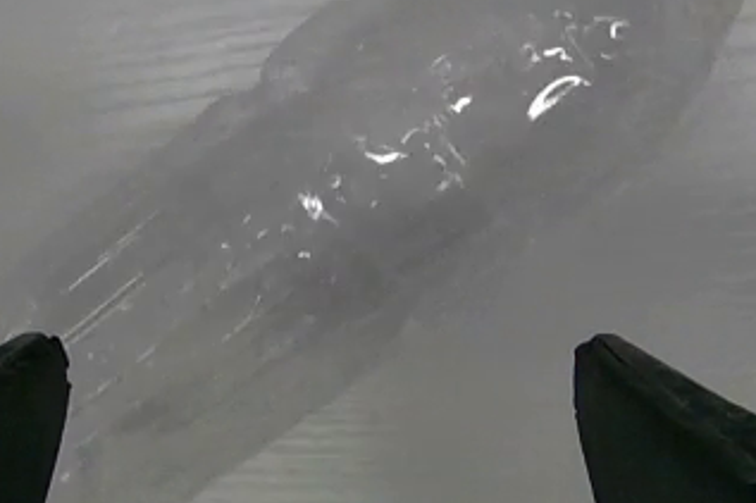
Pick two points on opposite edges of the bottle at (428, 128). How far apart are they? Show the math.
Actual size ≈ 7.0 cm
Edges: (331, 4), (516, 241)
Size in the image = sqrt((516 - 331)^2 + (241 - 4)^2) = 301 px
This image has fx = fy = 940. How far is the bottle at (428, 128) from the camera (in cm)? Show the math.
Depth = focal length * actual size / size in the image = 940 * 7.0 / 301 = 21.9 cm
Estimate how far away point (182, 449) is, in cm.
23.9
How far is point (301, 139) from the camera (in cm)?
21.9
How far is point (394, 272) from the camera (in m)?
0.222
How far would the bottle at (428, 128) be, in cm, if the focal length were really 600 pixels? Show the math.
Depth = focal length * actual size / size in the image = 600 * 7.0 / 301 = 14.0 cm
